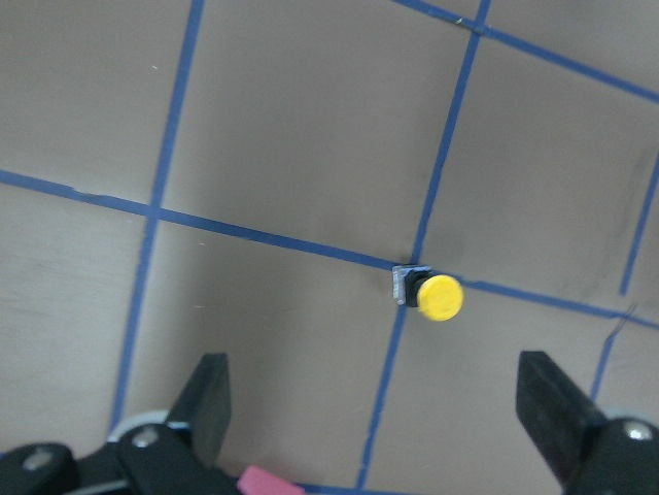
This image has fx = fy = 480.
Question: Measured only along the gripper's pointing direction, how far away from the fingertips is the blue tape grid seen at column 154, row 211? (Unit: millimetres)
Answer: 254 mm ahead.

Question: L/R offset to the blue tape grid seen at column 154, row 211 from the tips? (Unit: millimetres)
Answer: About 172 mm left.

